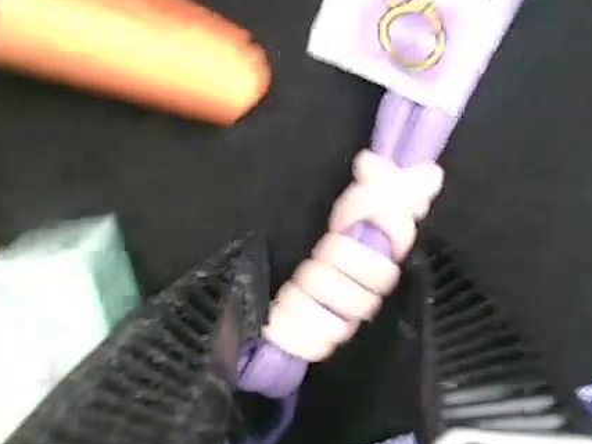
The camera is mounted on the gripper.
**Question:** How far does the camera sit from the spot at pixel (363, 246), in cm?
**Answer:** About 12.7 centimetres

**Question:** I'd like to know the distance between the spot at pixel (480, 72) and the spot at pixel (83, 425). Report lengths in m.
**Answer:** About 0.100 metres

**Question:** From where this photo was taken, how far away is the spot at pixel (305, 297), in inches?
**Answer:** About 5.0 inches

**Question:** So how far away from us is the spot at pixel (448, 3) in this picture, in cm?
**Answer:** About 12.2 centimetres

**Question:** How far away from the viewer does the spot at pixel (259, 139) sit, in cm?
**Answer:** About 13.2 centimetres

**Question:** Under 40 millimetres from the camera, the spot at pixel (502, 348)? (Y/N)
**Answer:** N

